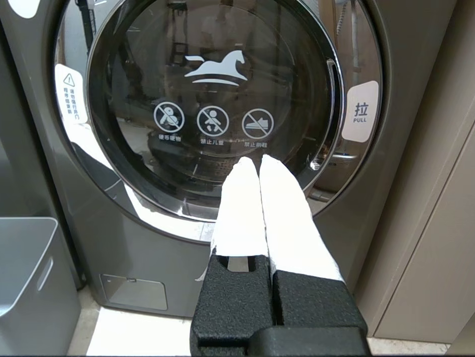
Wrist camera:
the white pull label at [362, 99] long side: 94 mm
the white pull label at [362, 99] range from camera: 505 mm
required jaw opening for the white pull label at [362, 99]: 49 mm
